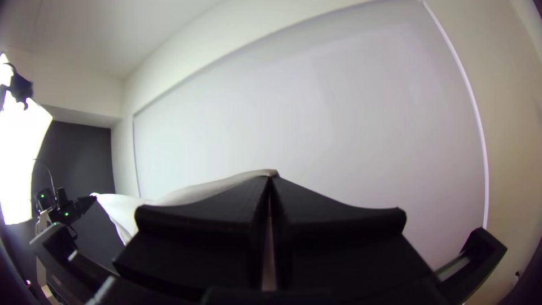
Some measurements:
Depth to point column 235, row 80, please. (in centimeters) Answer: 77.6 cm.
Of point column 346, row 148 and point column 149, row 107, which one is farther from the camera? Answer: Point column 149, row 107.
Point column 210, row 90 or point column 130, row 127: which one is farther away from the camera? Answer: Point column 130, row 127.
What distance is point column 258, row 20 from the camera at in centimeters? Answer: 74.8 cm.
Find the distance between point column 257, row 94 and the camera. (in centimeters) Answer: 72.8 cm.
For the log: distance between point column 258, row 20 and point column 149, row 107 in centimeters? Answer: 84.0 cm.
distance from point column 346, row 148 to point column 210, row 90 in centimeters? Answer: 60.9 cm.
